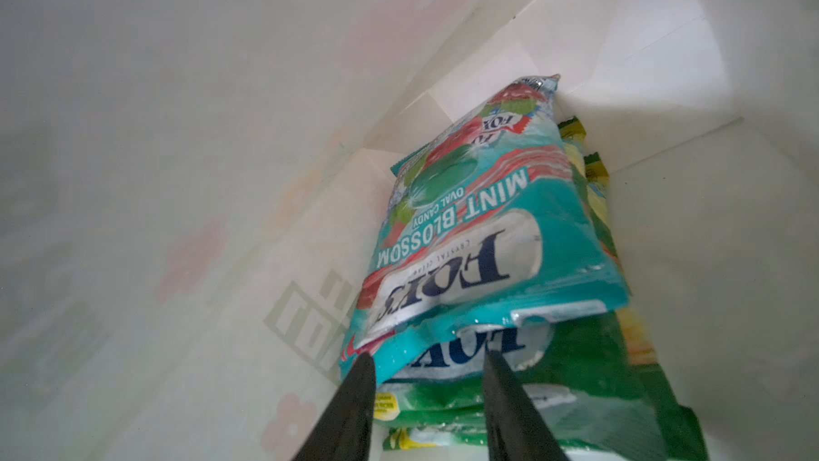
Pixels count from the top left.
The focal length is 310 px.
How far must the end effector travel sideways and vertically to aim directly at the green packet located at (591,375)?
Answer:
right: 2.2 inches and down: 0.4 inches
How far forward, along the gripper's axis, is the green packet located at (591,375) from the tips of the jaws?
Answer:
0.2 inches
